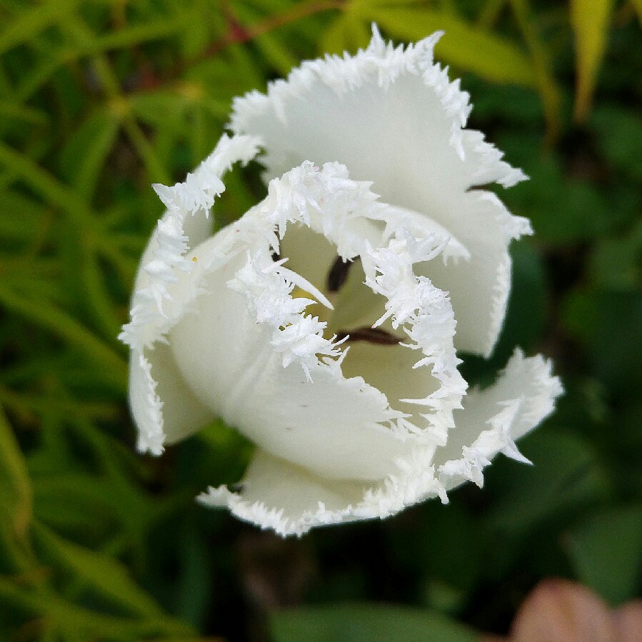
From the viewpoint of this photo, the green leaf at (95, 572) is 7.9 in away.
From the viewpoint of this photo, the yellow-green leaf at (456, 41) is 8.4 in away.
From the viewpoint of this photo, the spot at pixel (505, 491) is 9.3 in away.
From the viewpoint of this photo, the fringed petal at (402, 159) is 6.6 in away.
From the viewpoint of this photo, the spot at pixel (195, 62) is 9.0 in away.
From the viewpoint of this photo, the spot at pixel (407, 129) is 6.5 in away.
